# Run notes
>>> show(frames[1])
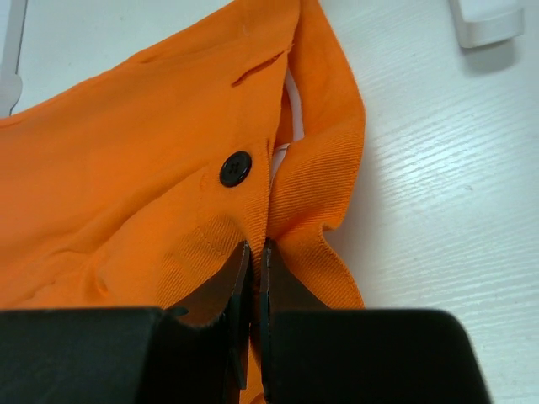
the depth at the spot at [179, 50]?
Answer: 28.8 centimetres.
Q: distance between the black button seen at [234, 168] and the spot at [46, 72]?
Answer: 37.6 centimetres.
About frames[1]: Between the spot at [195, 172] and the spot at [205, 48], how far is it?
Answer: 11.8 centimetres.
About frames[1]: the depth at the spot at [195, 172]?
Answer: 23.4 centimetres.
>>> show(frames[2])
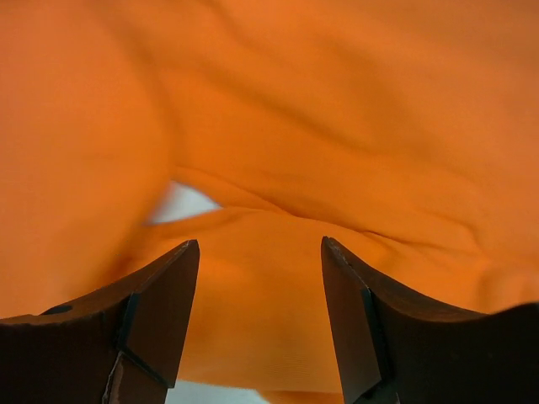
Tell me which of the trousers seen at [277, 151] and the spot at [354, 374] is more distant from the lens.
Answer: The trousers seen at [277, 151].
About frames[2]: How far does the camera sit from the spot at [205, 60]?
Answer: 27.1 centimetres.
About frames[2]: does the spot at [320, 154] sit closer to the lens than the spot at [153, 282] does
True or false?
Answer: False.
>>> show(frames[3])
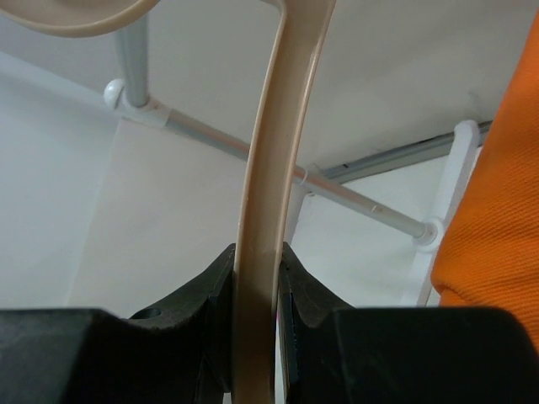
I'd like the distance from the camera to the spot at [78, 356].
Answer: 3.1 centimetres.
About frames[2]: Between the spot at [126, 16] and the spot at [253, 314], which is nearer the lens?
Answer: The spot at [253, 314].
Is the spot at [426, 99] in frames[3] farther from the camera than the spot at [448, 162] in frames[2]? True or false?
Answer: True.
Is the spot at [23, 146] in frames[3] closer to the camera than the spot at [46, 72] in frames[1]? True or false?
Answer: False.
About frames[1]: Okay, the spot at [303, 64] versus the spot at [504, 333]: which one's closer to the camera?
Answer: The spot at [504, 333].
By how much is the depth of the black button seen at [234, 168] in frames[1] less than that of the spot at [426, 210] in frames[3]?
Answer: 36.5 centimetres.
